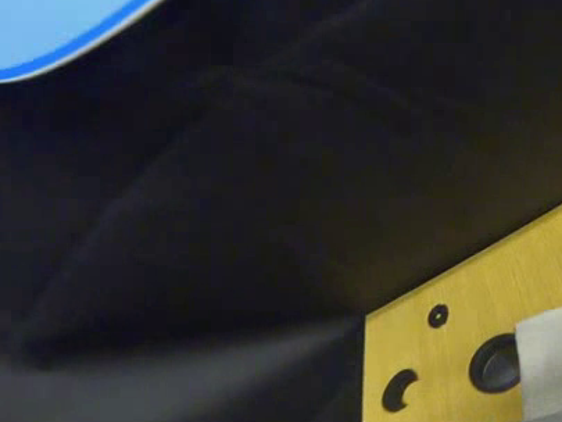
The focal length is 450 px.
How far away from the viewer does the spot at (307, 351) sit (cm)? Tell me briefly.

44.0 centimetres or so.

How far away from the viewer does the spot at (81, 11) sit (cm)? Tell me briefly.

19.2 centimetres or so.

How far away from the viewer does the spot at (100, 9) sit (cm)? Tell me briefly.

19.2 centimetres or so.

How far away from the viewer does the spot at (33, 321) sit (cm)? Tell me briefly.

37.2 centimetres or so.

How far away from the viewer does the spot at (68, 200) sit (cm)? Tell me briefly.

28.9 centimetres or so.

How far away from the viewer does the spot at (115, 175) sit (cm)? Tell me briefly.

27.8 centimetres or so.

